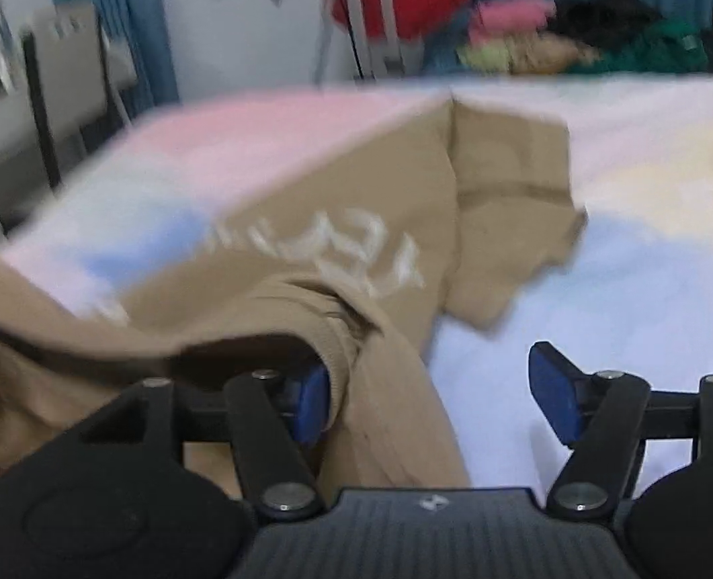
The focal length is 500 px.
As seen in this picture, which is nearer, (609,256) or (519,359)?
(519,359)

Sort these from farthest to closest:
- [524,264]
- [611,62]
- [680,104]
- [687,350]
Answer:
1. [611,62]
2. [680,104]
3. [524,264]
4. [687,350]

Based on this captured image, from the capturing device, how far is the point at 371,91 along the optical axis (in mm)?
621

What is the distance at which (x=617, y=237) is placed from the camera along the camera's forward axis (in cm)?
30.9

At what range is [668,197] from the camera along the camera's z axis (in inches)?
13.08

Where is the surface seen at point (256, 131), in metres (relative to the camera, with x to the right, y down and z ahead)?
(-0.124, -0.185, 0.568)

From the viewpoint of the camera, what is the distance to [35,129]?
118.6cm

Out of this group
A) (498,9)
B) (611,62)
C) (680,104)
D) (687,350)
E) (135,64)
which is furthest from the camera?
(135,64)

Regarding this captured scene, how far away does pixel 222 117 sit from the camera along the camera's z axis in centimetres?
62.8

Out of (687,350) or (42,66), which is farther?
(42,66)

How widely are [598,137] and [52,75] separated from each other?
1.347 metres

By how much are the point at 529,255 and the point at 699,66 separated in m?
1.019

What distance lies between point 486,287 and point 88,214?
0.426m

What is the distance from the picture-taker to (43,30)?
1012 millimetres

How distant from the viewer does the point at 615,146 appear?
40.7 cm

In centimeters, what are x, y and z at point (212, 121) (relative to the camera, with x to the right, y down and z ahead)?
(-19.8, -21.7, 62.3)

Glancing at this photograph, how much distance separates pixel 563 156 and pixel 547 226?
113 mm

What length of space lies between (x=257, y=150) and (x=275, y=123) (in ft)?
0.246

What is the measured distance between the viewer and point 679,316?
9.58 inches

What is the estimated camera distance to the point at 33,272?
0.411 metres

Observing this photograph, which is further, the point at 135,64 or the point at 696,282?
the point at 135,64

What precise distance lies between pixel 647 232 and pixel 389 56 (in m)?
1.111

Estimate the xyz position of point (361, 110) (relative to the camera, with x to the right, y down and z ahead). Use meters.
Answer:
(0.003, -0.212, 0.568)
